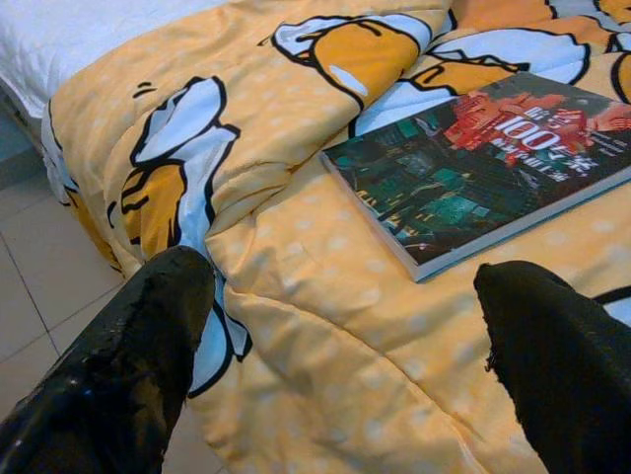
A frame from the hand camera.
Q: distance between the book seen at (x=472, y=168) and point (x=569, y=268)? Use cm. Just the number. 9.2
distance camera the book seen at (x=472, y=168)
Use cm. Just the number. 27.6
What's the straight distance from point (x=425, y=323) over to point (x=362, y=71)? Use cm. Just the number. 23.4
